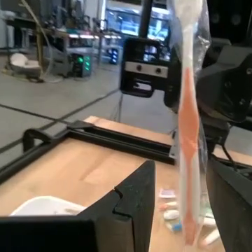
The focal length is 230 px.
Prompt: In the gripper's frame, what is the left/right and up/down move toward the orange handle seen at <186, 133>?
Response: Move 0.6 cm right and 0.9 cm up.

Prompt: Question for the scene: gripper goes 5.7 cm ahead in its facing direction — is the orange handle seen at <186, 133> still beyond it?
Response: No.

